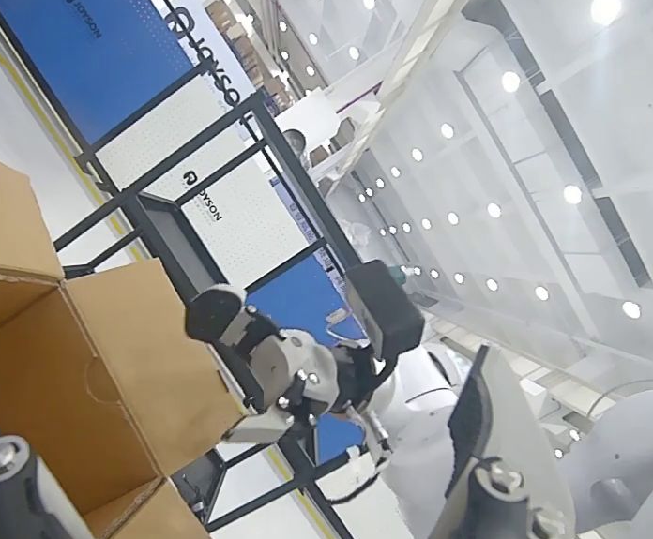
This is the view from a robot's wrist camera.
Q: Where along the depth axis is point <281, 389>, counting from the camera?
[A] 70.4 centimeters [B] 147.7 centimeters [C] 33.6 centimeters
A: C
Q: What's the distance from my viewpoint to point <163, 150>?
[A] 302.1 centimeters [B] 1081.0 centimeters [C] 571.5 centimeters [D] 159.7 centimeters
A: A
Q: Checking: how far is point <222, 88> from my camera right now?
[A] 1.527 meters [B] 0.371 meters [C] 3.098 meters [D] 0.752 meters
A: C
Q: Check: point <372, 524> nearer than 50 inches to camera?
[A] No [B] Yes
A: A
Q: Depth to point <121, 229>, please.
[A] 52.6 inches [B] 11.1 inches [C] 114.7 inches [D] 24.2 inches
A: C
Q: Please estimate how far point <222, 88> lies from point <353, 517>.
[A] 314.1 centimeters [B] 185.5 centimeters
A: A
